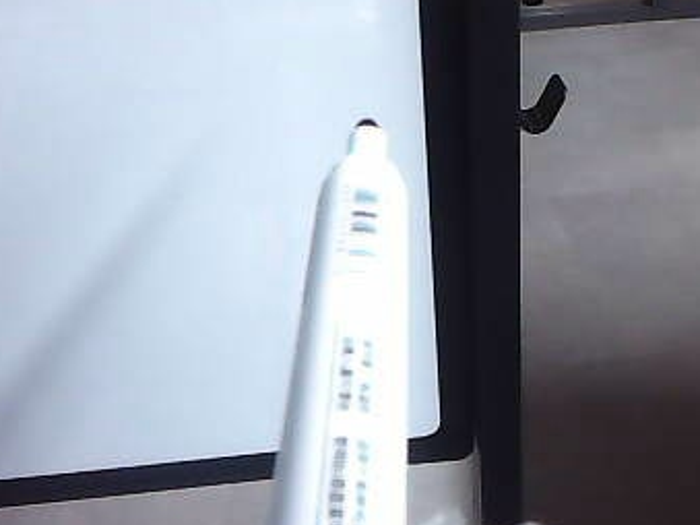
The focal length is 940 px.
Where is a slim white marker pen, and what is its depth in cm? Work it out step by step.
Location: (347, 451)
Edge pixels: (285, 417), (407, 427)
Span in pixels = sqrt((407 - 285)^2 + (427 - 417)^2) = 122 px
Physical span: about 1.4 cm
Depth = focal length * physical span / span in pixels = 940 * 1.4 / 122 = 10.8 cm
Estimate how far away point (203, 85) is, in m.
0.381
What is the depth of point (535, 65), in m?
2.888
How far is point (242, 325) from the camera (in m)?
0.441
